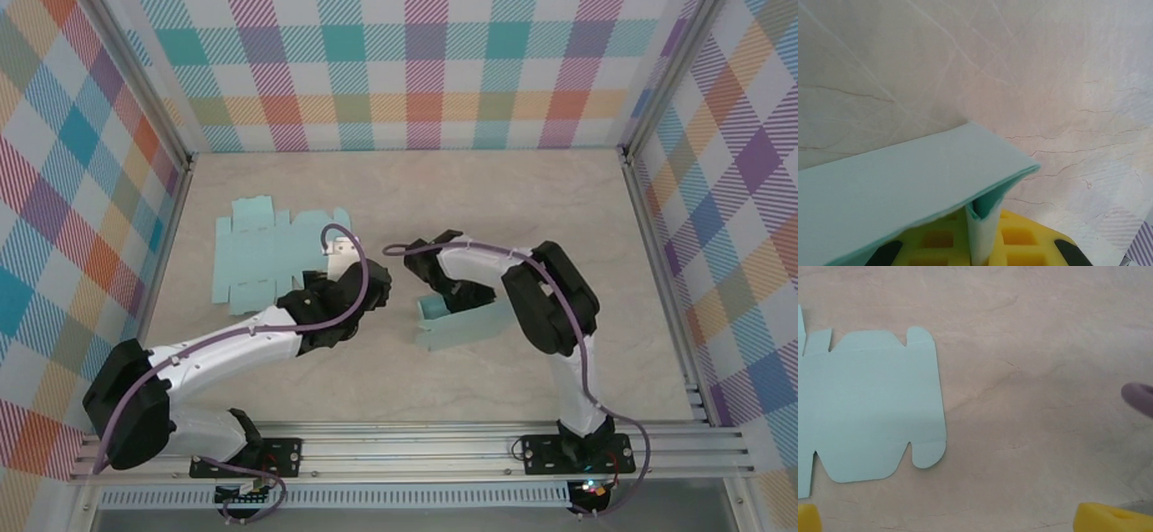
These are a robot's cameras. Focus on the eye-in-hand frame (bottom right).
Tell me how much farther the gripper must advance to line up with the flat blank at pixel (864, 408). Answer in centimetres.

20.5

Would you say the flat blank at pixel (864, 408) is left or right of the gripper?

left

